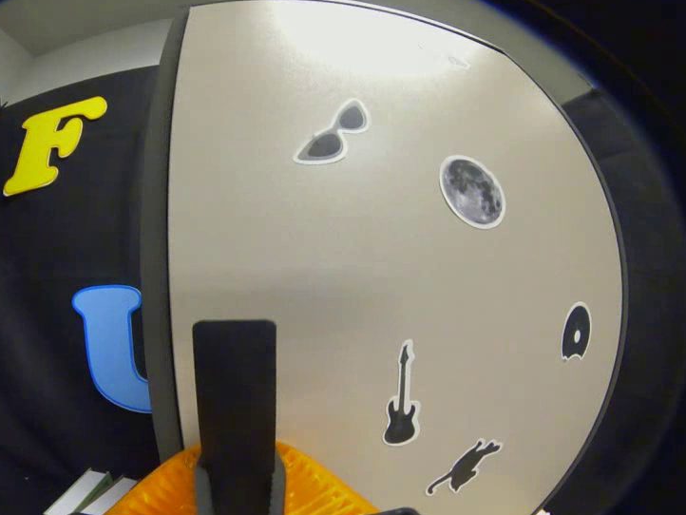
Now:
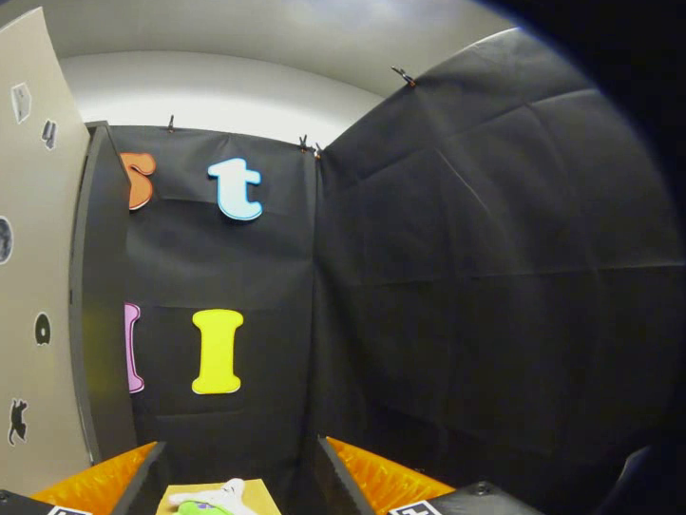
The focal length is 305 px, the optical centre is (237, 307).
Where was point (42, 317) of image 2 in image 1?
moved
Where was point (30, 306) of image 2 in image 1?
moved
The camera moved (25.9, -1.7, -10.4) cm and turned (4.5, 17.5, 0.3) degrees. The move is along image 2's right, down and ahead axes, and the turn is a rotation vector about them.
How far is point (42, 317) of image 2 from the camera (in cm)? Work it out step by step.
Same point in image 1: it moved, so can't triangulate
Depth ≈ 15.0 cm
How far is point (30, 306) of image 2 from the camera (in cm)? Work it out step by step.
Same point in image 1: it moved, so can't triangulate
Depth ≈ 13.8 cm
